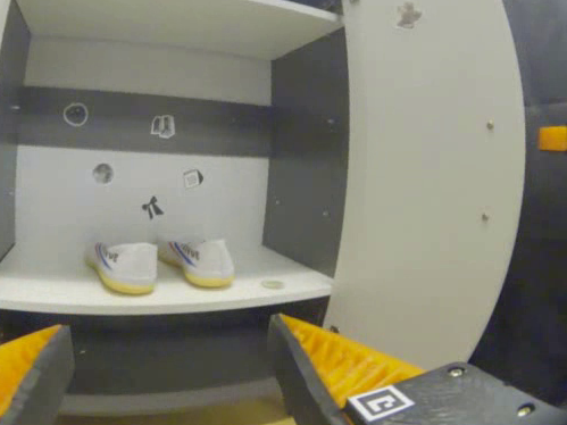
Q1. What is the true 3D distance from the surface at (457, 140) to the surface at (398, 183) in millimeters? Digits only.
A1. 115

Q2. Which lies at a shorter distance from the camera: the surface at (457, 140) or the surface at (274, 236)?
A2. surface at (457, 140)

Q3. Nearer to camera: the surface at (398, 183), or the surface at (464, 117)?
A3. surface at (464, 117)

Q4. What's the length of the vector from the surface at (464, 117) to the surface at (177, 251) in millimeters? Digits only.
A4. 470

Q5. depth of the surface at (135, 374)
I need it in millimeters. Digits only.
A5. 603

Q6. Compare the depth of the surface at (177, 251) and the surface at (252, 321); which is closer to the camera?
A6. surface at (177, 251)

